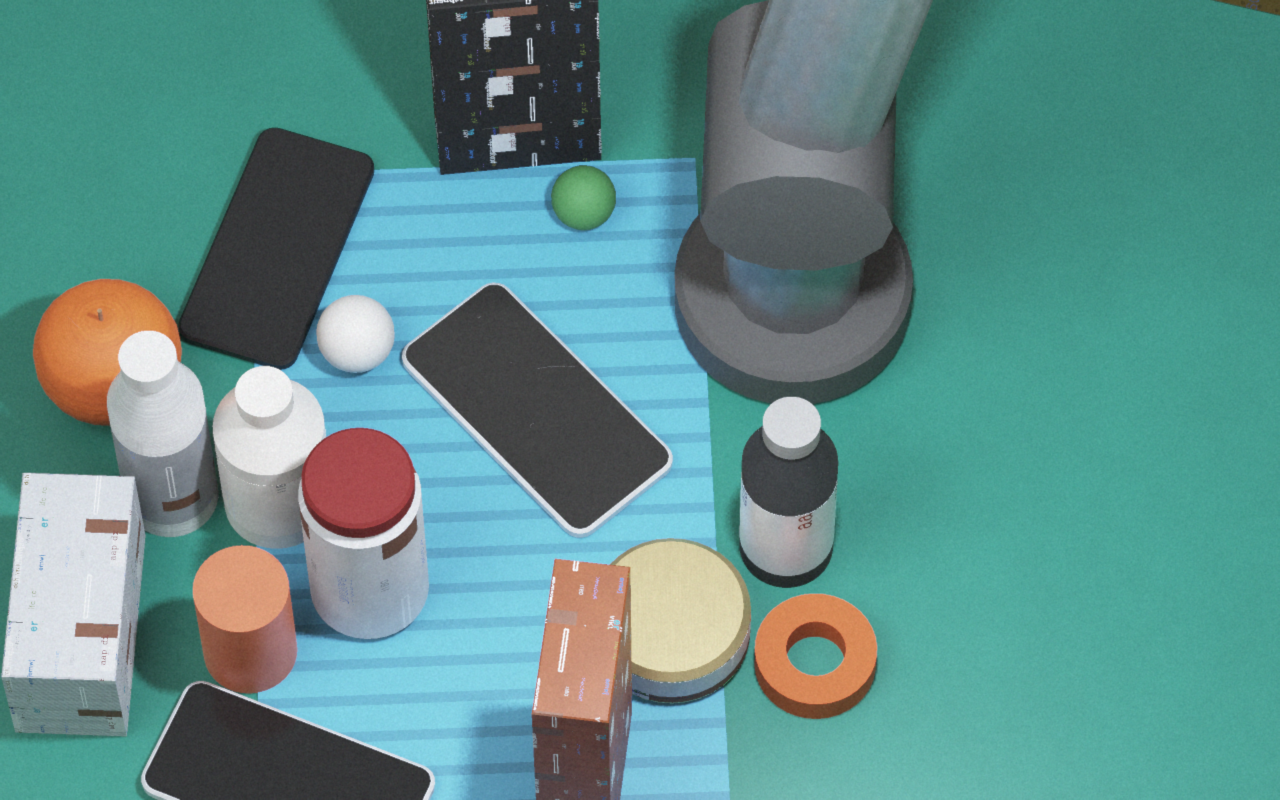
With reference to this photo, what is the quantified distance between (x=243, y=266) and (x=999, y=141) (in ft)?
1.414

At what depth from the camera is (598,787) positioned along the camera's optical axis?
2812mm

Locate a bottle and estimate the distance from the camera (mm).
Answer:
[265, 454], 2900 mm

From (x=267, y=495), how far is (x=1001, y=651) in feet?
1.318

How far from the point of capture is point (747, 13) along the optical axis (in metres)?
2.877

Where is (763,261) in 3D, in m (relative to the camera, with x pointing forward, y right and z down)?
(2.901, 0.065, -0.073)

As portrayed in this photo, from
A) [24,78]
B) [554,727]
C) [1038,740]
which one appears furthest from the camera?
[24,78]

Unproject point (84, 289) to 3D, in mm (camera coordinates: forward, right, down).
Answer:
(2983, -301, -60)

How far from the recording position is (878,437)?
3.015 meters

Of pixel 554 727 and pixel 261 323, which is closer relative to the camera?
pixel 554 727

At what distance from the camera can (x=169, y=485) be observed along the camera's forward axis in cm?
293.4

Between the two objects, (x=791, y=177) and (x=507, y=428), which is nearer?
(x=791, y=177)

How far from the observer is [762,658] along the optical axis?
115.43 inches

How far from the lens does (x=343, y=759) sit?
9.567 ft

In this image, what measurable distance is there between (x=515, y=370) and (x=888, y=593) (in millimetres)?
242

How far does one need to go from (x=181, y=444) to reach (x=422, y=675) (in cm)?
18.2

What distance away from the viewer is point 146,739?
9.620 ft

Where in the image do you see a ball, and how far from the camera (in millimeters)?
(583, 197), 3046 millimeters

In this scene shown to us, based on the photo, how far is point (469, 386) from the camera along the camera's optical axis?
302.0cm
